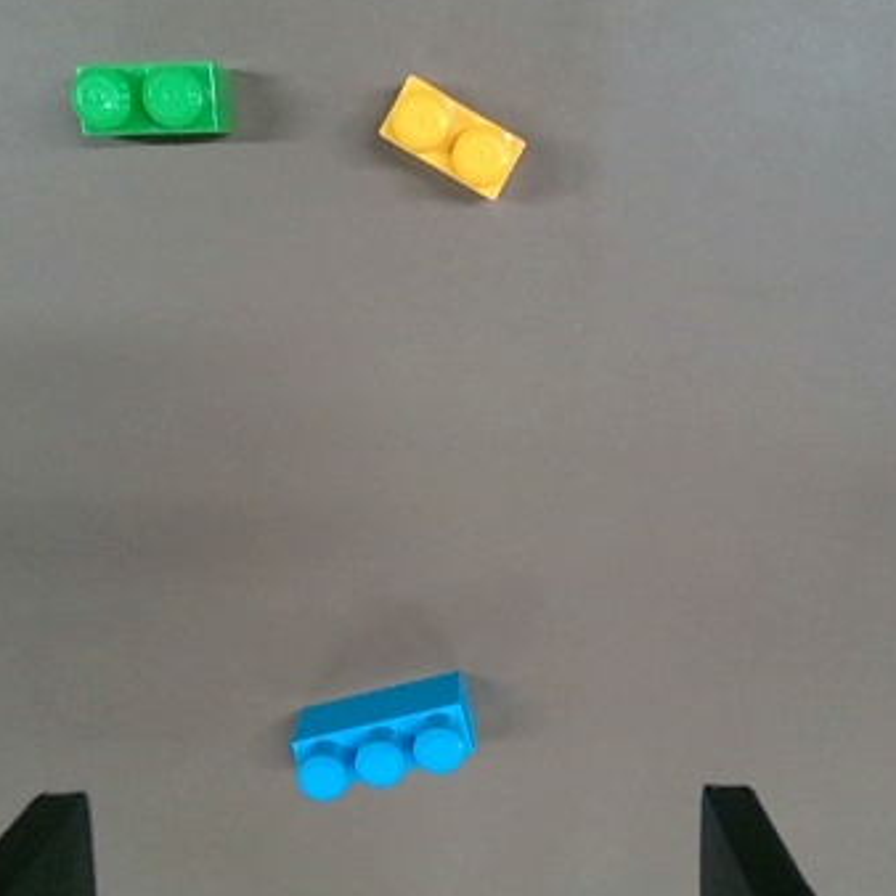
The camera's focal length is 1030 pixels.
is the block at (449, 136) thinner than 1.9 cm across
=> No
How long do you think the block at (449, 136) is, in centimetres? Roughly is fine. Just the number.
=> 6
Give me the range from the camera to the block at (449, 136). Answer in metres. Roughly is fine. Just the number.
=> 0.48
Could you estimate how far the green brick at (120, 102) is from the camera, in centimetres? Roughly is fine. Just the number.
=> 46
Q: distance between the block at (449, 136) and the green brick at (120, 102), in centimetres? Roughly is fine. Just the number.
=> 15
